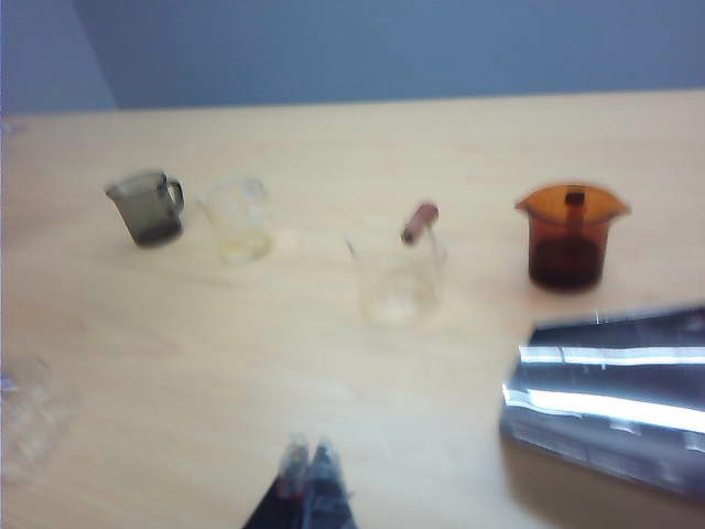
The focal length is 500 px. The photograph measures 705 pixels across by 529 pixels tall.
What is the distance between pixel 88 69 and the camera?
2.472 meters

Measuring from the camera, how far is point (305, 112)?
770 millimetres

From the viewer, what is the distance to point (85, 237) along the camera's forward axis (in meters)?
0.530

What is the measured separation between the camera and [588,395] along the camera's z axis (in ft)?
0.845

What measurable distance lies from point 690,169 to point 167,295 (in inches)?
18.62

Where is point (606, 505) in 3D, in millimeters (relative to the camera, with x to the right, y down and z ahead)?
(109, 107, 222)

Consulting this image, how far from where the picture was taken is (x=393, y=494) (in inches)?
9.53

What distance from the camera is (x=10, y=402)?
0.338 meters

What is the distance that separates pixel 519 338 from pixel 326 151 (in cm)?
39.0

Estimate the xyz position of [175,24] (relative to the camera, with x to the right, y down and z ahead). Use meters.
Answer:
(-0.768, -0.999, 2.114)

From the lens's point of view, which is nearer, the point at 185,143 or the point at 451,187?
the point at 451,187

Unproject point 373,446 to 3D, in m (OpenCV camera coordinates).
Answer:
(0.008, 0.097, 0.266)

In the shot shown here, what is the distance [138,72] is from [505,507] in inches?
104.31

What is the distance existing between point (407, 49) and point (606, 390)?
1545mm

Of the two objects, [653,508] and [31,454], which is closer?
[653,508]

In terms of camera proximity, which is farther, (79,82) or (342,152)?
(79,82)

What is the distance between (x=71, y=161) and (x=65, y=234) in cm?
26.5

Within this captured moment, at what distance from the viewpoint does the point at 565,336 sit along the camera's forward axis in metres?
0.289

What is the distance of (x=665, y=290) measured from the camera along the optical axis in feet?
1.082

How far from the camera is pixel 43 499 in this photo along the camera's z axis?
0.270 metres

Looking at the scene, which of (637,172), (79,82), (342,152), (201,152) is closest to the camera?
(637,172)

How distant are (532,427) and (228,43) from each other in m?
2.115

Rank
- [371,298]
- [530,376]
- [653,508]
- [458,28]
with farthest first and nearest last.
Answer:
1. [458,28]
2. [371,298]
3. [530,376]
4. [653,508]
